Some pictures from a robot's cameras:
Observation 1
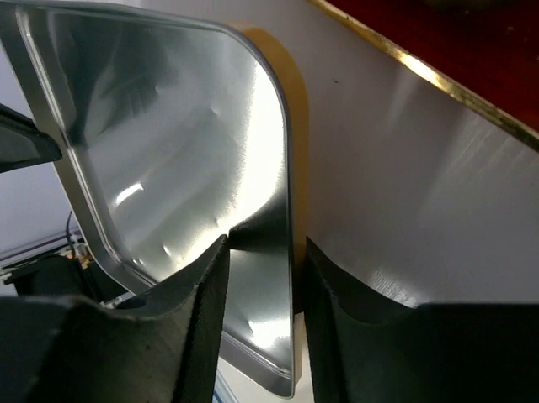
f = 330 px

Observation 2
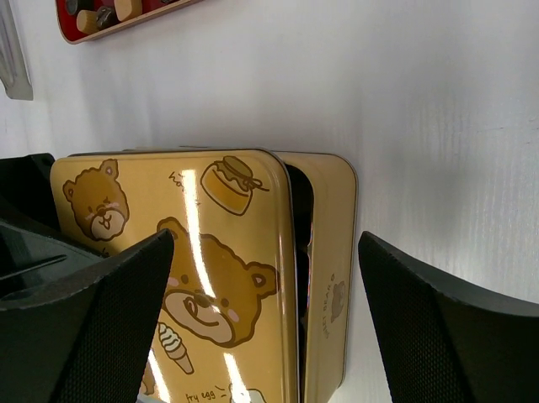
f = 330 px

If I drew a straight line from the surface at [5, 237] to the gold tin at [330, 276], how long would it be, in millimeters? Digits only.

207

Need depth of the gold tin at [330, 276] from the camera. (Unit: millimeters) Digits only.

194

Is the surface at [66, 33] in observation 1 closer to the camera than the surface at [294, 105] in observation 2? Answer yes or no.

Yes.

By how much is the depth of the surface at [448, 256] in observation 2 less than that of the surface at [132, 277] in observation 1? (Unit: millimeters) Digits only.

74

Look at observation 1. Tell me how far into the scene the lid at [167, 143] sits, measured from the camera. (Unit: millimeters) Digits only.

153

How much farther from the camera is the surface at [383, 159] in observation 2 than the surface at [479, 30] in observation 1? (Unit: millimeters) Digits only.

130

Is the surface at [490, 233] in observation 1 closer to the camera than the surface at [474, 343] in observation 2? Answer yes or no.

No.

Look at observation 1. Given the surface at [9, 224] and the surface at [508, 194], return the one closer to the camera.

surface at [508, 194]

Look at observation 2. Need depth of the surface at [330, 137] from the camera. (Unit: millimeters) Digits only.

215

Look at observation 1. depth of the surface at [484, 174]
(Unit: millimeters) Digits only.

84

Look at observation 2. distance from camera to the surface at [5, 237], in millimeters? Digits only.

210

